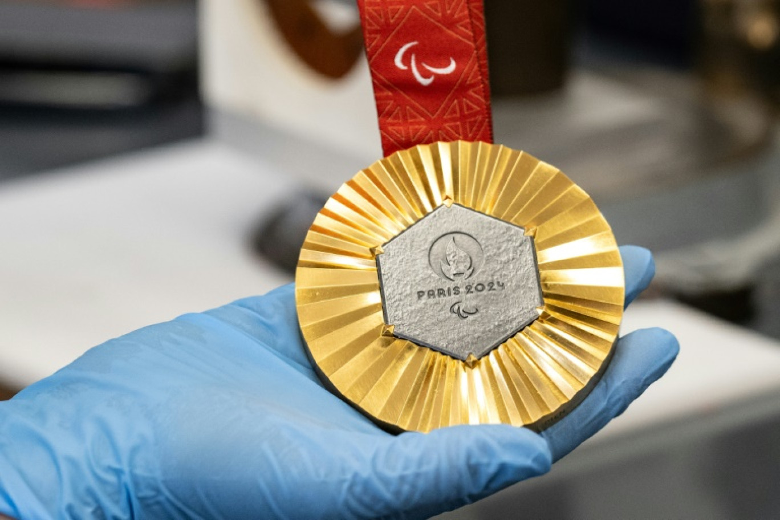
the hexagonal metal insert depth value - 0.373 metres.
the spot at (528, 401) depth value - 0.361 metres.
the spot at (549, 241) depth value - 0.379 metres.
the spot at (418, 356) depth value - 0.369 metres.
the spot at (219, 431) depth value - 0.357 metres.
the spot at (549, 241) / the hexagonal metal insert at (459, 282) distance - 0.027 metres.
